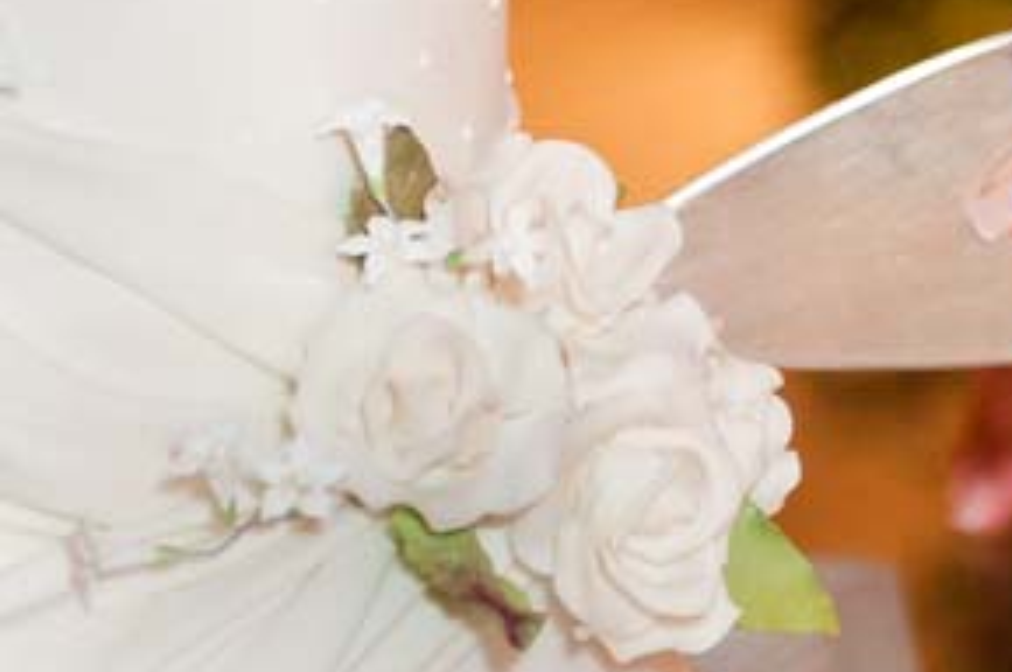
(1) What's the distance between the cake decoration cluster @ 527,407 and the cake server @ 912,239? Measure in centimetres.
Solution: 14.1 cm.
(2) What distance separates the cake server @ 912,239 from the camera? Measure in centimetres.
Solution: 103.4 cm.
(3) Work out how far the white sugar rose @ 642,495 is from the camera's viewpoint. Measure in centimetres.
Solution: 91.3 cm.
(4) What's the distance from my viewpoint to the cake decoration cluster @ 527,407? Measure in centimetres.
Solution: 91.3 cm.
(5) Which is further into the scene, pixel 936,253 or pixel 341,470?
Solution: Pixel 936,253.
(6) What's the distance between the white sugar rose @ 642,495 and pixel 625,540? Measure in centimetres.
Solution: 0.9 cm.
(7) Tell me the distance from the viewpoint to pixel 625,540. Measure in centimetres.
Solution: 91.4 cm.
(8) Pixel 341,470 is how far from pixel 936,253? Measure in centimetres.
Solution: 17.6 cm.
